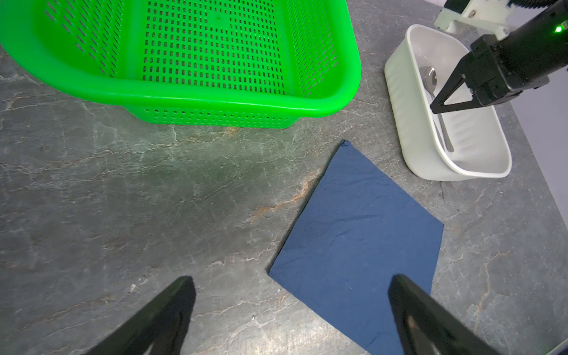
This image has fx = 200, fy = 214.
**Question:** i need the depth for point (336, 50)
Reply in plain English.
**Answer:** The z-distance from the camera to point (336, 50) is 213 mm.

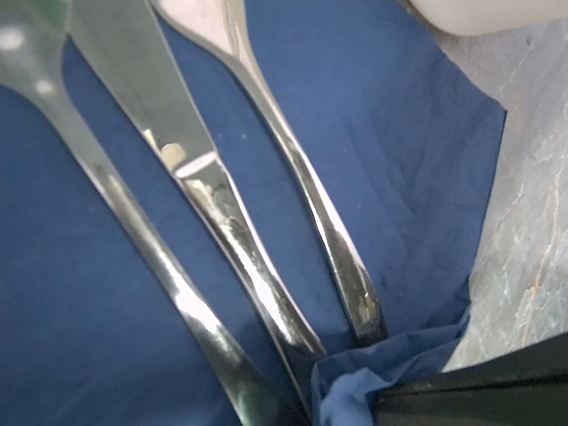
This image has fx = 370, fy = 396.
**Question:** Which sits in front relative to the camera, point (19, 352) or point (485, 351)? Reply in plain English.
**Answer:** Weighing point (19, 352) against point (485, 351) for camera distance, the nearer is point (19, 352).

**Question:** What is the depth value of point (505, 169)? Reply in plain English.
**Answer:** From the viewpoint of this photo, point (505, 169) is 180 mm away.

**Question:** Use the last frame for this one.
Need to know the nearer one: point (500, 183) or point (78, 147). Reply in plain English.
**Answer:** Checking point (500, 183) against point (78, 147), the one with less depth is point (78, 147).

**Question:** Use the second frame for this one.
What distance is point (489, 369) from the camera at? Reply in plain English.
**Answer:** Looking through the camera, point (489, 369) is about 102 mm away.

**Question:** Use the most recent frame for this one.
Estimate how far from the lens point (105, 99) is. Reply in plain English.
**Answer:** The camera is separated from point (105, 99) by 77 mm.

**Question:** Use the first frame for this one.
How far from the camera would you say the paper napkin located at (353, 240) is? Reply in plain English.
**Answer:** From where the picture was taken, the paper napkin located at (353, 240) is about 253 mm away.

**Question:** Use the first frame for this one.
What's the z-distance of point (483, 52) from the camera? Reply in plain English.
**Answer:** Point (483, 52) is at a depth of 217 mm.

